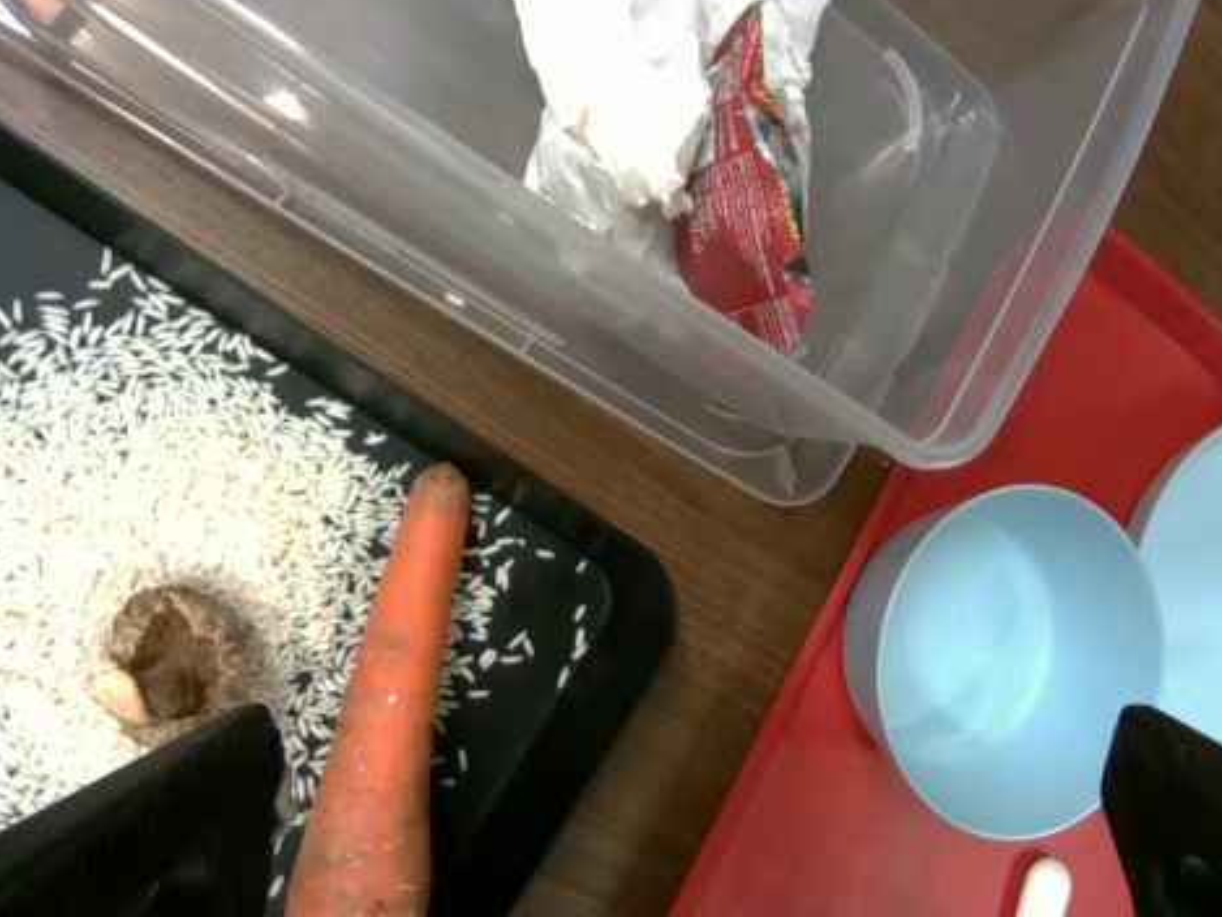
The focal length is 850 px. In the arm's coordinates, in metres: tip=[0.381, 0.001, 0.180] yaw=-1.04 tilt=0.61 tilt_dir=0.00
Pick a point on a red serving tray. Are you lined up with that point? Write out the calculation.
Red serving tray: at (832, 847)
Where the gripper would land, going straight down: (500, 587)
Error right in the picture ≈ 0.123 m
Error up in the picture ≈ -0.099 m
Picture right, in the arm's axes = (cos(yaw), sin(yaw)) = (cos(-1.04), sin(-1.04)) = (0.506, -0.862)
Picture up, in the arm's axes = (-sin(yaw), cos(yaw)) = (0.862, 0.506)
Move = error right · picture right + error up · picture up = 0.123 · (0.506, -0.862) + (-0.099) · (0.862, 0.506) = (-0.023, -0.156) m
Goal = tip + move = (0.381, 0.001) + (-0.023, -0.156) = (0.358, -0.155) m
Distance to move = √((-0.023)² + (-0.156)²) = 0.158 m
Lined up (within 0.02 m)? 0.158 ≥ 0.02, so no
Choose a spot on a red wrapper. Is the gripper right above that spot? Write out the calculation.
Red wrapper: at (743, 269)
Where the gripper would land, going straight down: (500, 587)
Error right in the picture ≈ 0.063 m
Error up in the picture ≈ 0.098 m
Picture right, in the arm's axes = (cos(yaw), sin(yaw)) = (cos(-1.04), sin(-1.04)) = (0.506, -0.862)
Picture up, in the arm's axes = (-sin(yaw), cos(yaw)) = (0.862, 0.506)
Move = error right · picture right + error up · picture up = 0.063 · (0.506, -0.862) + 0.098 · (0.862, 0.506) = (0.116, -0.005) m
Goal = tip + move = (0.381, 0.001) + (0.116, -0.005) = (0.497, -0.004) m
Distance to move = √(0.116² + (-0.005)²) = 0.116 m
Lined up (within 0.02 m)? 0.116 ≥ 0.02, so no
